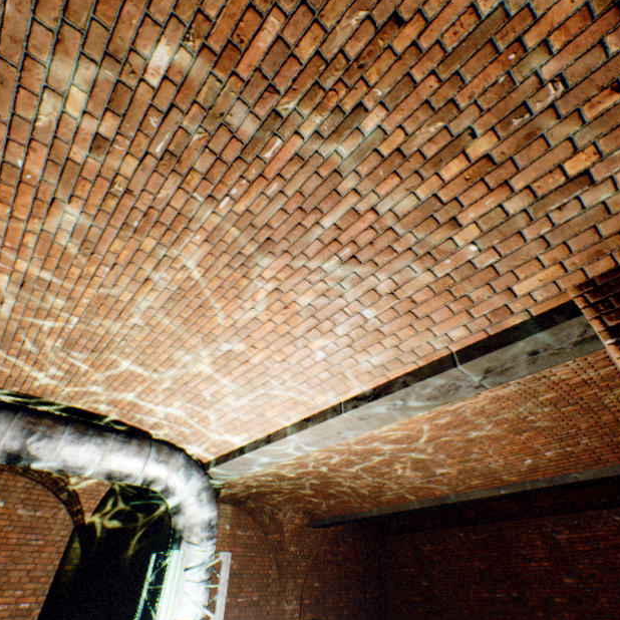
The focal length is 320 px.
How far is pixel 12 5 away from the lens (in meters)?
1.27

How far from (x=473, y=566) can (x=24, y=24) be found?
14.0m

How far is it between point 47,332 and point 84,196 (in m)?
1.73

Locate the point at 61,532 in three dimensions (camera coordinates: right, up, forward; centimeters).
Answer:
(-503, -450, 656)

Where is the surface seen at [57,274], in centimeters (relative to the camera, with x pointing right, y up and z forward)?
(-189, 27, 242)

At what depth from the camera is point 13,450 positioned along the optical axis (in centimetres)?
347

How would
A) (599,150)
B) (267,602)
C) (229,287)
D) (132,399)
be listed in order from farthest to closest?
1. (267,602)
2. (132,399)
3. (229,287)
4. (599,150)

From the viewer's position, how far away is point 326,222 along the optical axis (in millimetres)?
2056

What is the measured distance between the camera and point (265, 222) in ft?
6.82

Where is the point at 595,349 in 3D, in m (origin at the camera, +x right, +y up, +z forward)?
(2.13, -0.29, 2.38)

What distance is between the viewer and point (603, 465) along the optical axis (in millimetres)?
5240

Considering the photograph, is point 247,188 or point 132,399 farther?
point 132,399

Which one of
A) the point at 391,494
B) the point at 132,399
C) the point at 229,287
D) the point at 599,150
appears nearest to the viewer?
the point at 599,150

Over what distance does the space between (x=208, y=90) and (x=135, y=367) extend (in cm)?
287

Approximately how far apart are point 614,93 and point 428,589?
13.8m

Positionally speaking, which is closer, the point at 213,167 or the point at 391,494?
the point at 213,167

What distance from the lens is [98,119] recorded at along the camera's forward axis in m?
1.62

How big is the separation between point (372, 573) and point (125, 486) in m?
9.63

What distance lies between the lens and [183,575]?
3926 millimetres

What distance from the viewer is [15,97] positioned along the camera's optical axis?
1515 mm

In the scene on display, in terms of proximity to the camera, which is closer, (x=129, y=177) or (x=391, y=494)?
(x=129, y=177)

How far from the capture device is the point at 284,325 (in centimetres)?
276

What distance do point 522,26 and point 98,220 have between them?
2442 mm
